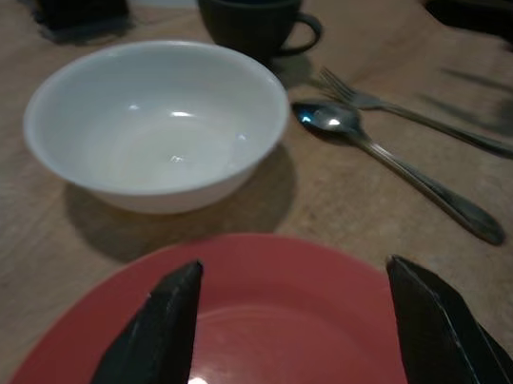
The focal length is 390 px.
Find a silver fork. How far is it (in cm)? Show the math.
Position in the image: (360, 100)
Edges: (322, 80), (508, 158)
Span in pixels = √((508 − 322)² + (158 − 80)²) = 202 px
Real span ≈ 17.1 cm
Distance = focal length × real span ÷ span in pixels = 390 × 17.1 ÷ 202 = 33.0 cm
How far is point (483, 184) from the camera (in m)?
0.286
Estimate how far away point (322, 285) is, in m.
0.201
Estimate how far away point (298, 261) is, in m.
0.205
